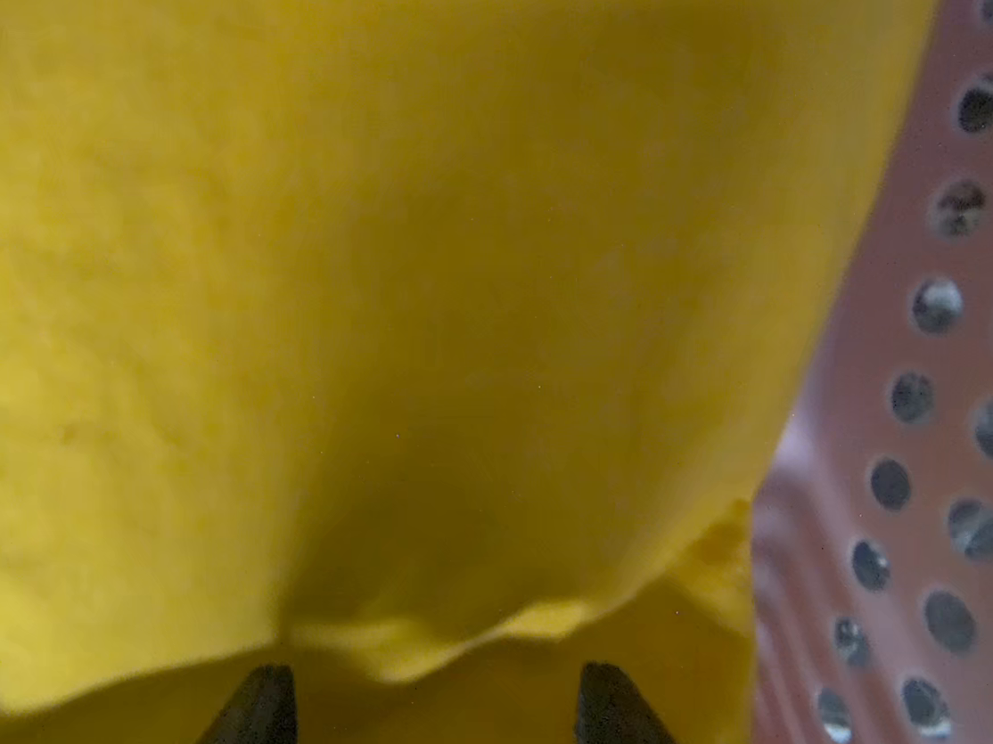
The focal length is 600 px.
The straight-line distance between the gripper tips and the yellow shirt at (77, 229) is 79 millimeters.
